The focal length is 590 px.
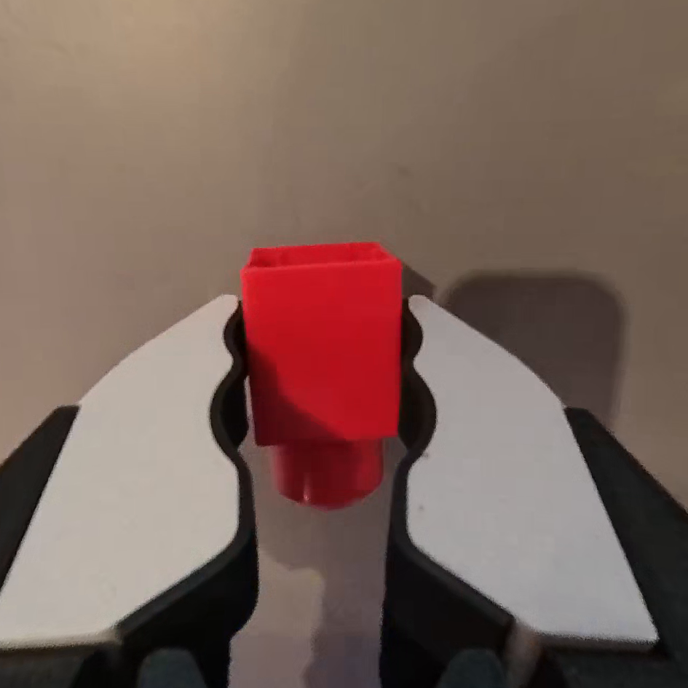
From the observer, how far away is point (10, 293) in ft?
0.531

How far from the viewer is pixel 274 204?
156mm

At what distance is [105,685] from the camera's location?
62 mm

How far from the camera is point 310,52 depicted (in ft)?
0.477

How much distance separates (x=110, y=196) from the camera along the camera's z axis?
0.507ft

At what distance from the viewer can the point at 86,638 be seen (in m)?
0.061

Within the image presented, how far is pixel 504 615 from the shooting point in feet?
0.210

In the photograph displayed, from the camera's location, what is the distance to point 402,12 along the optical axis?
14.3 cm
